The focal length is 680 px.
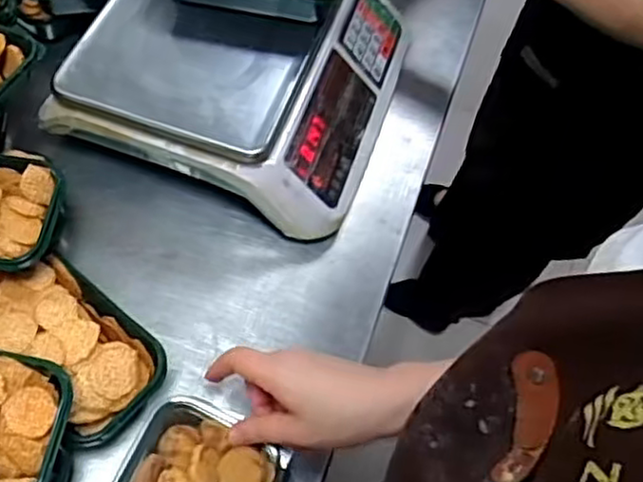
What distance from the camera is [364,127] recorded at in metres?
0.74

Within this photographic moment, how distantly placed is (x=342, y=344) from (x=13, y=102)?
440 mm

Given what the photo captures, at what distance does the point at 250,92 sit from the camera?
25.27 inches

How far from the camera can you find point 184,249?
667 millimetres

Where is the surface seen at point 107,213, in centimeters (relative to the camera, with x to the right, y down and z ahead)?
(-22.6, -3.1, 68.4)

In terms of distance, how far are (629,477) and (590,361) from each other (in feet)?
0.23

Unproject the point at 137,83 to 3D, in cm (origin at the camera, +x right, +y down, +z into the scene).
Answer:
(-17.8, -15.4, 62.4)

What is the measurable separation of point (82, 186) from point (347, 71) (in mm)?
308

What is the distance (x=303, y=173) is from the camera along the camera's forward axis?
2.148 feet

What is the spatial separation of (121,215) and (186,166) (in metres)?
0.10

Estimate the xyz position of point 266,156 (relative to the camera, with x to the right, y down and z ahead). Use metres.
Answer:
(-0.054, -0.079, 0.621)

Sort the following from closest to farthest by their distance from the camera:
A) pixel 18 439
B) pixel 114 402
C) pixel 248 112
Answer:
pixel 18 439 < pixel 114 402 < pixel 248 112

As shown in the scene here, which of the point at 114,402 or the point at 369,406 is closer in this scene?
the point at 369,406

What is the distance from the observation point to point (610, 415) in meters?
0.31

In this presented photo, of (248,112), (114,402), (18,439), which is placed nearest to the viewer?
(18,439)

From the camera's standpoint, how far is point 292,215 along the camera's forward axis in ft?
2.13

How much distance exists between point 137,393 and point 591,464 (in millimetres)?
358

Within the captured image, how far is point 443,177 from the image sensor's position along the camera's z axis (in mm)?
1719

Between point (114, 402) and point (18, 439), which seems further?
point (114, 402)

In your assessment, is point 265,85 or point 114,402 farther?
point 265,85

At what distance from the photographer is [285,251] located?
689 mm

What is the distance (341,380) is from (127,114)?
12.30 inches

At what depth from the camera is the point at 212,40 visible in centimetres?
67.3
